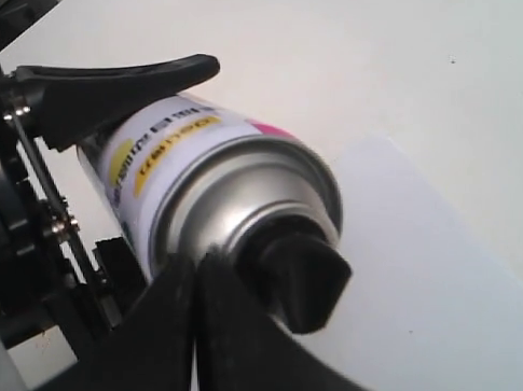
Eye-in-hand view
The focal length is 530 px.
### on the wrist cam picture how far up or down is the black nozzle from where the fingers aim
up: 10 mm

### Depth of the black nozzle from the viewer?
120 mm

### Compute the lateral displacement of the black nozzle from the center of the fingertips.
right: 24 mm

